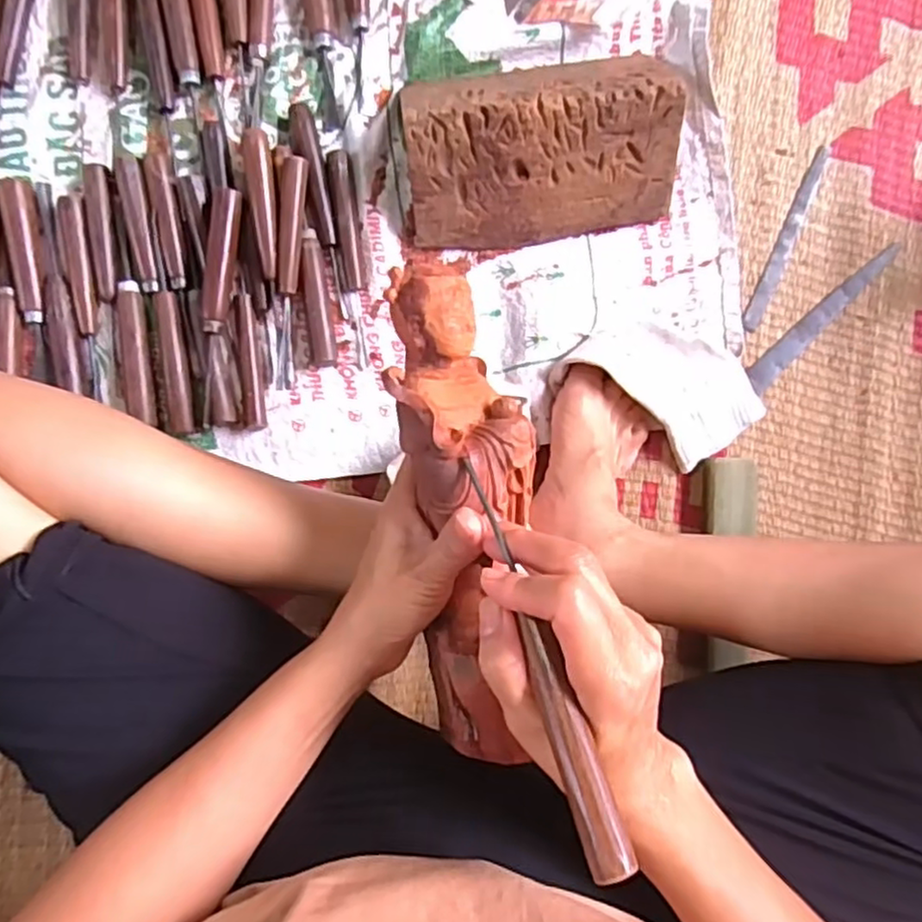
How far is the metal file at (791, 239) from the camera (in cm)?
57.4
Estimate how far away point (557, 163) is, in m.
0.493
